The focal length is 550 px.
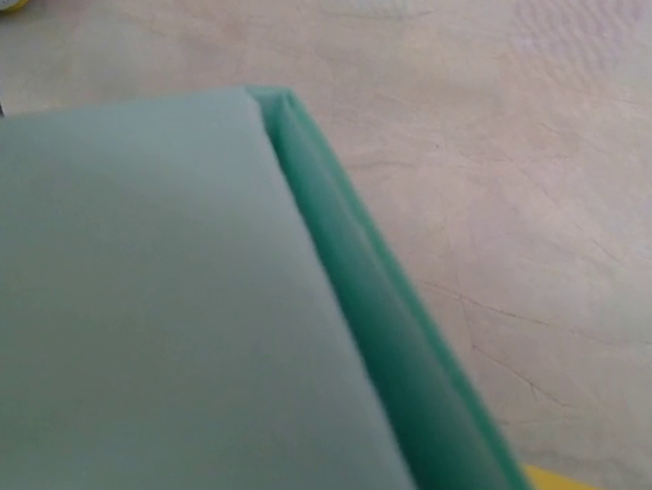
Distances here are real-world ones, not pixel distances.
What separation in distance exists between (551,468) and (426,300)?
0.06m

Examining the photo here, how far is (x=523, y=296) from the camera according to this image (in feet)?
0.53

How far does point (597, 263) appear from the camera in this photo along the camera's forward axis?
17.3cm

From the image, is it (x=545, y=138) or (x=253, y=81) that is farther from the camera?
(x=253, y=81)

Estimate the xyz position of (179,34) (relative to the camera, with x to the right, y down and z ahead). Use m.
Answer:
(-0.072, -0.104, 0.274)

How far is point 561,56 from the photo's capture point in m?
0.28

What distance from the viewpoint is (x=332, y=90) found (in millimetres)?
241

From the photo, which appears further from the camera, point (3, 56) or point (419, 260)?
point (3, 56)

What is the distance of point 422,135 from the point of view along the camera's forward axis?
0.22 metres

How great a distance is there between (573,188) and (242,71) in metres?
0.15

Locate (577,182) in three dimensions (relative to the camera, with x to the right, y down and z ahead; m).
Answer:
(0.094, -0.023, 0.203)

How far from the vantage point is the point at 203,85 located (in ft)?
0.79

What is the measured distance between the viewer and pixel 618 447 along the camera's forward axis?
0.423 feet

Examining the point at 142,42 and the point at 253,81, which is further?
the point at 142,42

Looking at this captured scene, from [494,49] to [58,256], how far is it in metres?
0.27

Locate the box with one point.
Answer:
(103,349)

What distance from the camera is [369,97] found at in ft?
0.78

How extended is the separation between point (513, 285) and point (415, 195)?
0.160 feet
